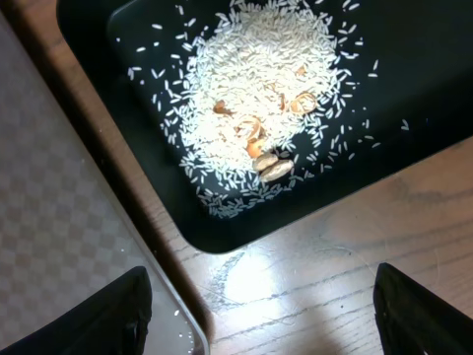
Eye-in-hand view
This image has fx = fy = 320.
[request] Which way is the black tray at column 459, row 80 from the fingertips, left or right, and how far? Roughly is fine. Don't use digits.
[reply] right by one hundred forty-two millimetres
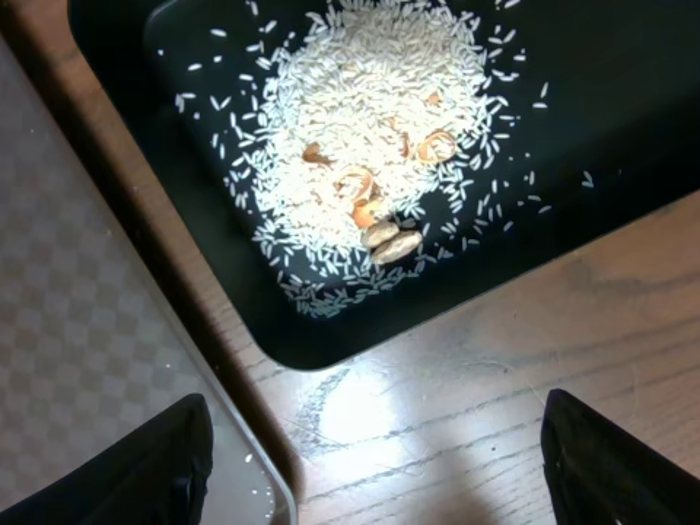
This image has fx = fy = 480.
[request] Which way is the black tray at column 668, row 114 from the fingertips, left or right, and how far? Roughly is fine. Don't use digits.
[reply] right by one hundred forty-one millimetres
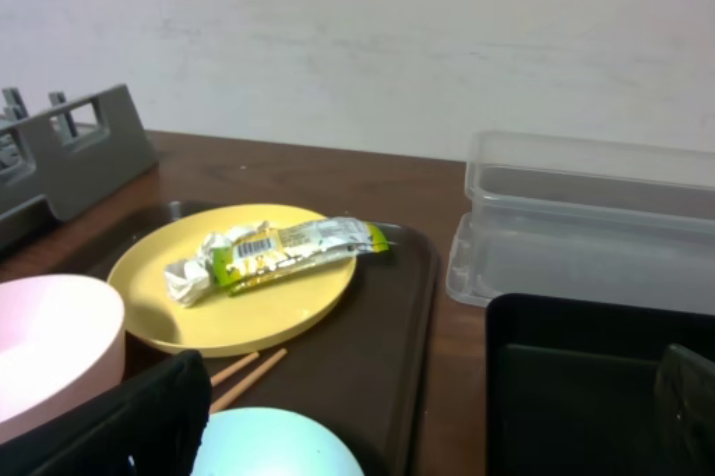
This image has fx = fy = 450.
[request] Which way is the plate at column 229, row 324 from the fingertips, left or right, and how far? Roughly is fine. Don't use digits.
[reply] left by one hundred forty-two millimetres
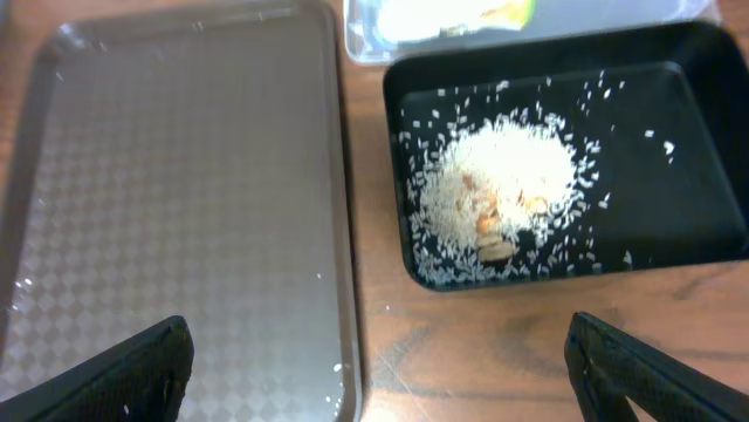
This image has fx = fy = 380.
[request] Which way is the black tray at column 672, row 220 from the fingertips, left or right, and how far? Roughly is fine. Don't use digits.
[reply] right by two hundred thirty millimetres
